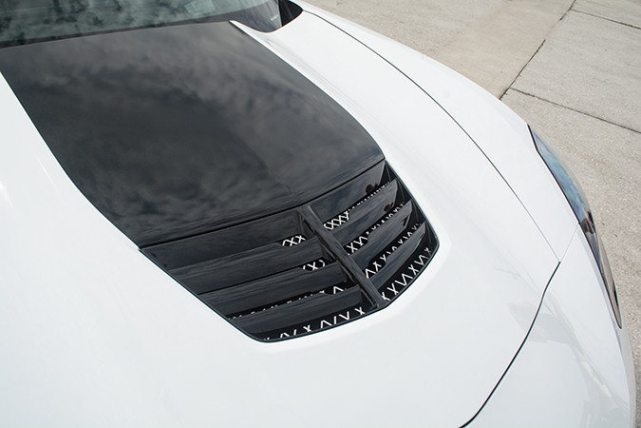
The span of the vent slat @ (x=222, y=241) along its longest direction is 1 foot.
Of the headlight lens and the vent center divider bar, the one nearer the lens is the vent center divider bar.
The range from the camera to the vent slat @ (x=222, y=241) is 4 feet.
Between the vent slat @ (x=222, y=241) and the headlight lens @ (x=581, y=214), the distance is 3 feet.
